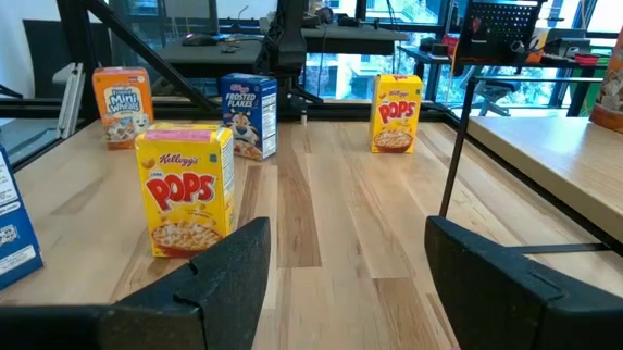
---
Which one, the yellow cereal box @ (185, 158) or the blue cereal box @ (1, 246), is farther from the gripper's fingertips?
the blue cereal box
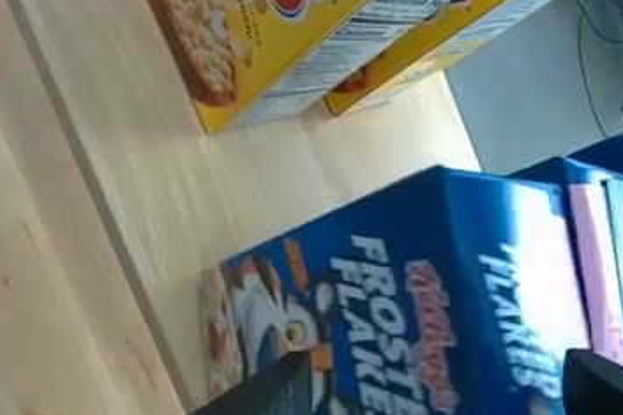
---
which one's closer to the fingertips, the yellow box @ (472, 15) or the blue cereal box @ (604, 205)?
the blue cereal box
